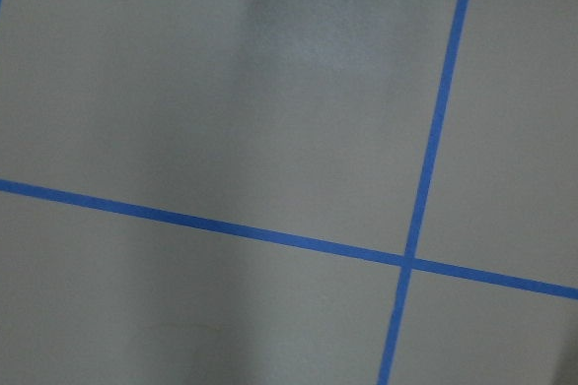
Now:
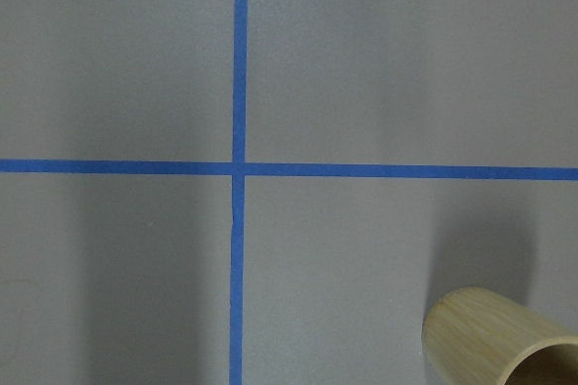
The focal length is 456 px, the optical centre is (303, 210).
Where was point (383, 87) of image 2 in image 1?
[543, 214]
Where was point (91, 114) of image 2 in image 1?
[292, 194]
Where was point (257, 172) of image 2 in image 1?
[424, 268]
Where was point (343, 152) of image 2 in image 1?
[500, 263]
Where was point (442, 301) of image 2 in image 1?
out of view
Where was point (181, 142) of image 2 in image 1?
[364, 231]
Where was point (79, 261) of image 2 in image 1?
[256, 318]
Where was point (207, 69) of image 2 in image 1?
[398, 173]
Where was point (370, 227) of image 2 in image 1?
[510, 332]
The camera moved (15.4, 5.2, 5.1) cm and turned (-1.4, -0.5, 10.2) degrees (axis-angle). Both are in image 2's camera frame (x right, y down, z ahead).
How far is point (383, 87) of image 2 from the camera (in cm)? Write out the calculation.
Same point in image 1: (543, 214)
Lens distortion: small
With the camera's turn undone = (543, 214) rotated by (1.4, 0.5, -10.2) degrees = (544, 160)
Shift in x = 544 - 383 = 161 px
Pixels from centre = 544 - 303 = 241 px
Depth = (focal length * move right - pixels from centre * move ahead) / shift = (456 * 15.4 - 241 * 5.1) / 161 = (7022.4 - 1229.1) / 161 = 5793.3 / 161 = 36.0 cm
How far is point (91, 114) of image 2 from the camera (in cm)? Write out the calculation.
Same point in image 1: (292, 194)
Lens distortion: small
With the camera's turn undone = (292, 194) rotated by (1.4, 0.5, -10.2) degrees = (292, 185)
Shift in x = 292 - 91 = 201 px
Pixels from centre = 292 - 303 = -11 px
Depth = (focal length * move right - pixels from centre * move ahead) / shift = (456 * 15.4 - (-11) * 5.1) / 201 = (7022.4 - (-56.1)) / 201 = 7078.5 / 201 = 35.2 cm
